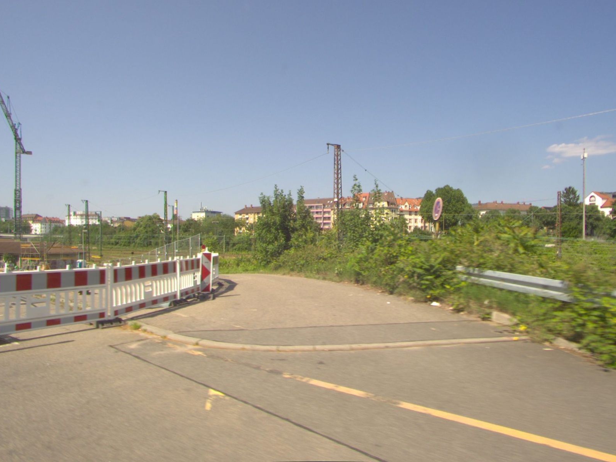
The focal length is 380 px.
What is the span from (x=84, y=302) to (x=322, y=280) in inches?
312

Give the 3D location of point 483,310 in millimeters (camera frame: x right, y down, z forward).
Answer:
(3293, 1439, 6957)

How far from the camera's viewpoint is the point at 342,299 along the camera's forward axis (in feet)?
30.9

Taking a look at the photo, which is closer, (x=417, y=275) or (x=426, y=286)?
(x=426, y=286)

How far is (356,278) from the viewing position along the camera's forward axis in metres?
12.7

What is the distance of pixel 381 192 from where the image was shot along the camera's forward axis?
17.2 m

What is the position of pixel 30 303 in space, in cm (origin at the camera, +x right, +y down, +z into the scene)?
(-688, 174, 955)

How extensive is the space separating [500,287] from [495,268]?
388mm

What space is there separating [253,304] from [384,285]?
4134 millimetres

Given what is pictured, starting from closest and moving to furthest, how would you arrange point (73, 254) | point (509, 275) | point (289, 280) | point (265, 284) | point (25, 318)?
point (509, 275) < point (25, 318) < point (265, 284) < point (289, 280) < point (73, 254)

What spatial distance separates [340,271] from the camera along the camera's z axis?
45.8 feet

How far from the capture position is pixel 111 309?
8532 millimetres

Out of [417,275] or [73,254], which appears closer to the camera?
[417,275]

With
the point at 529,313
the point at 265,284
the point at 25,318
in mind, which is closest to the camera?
the point at 529,313

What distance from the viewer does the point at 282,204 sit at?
25.0 meters

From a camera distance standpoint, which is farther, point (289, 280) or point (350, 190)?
point (350, 190)

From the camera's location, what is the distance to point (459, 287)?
7.79 m

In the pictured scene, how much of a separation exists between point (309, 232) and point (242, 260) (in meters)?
9.37

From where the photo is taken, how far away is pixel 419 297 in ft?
28.9

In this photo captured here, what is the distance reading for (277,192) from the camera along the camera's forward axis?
24.8m

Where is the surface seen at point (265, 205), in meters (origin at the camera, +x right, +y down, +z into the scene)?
(-2.81, -1.64, 25.32)

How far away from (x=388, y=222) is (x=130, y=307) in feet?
38.8

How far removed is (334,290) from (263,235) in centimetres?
1447
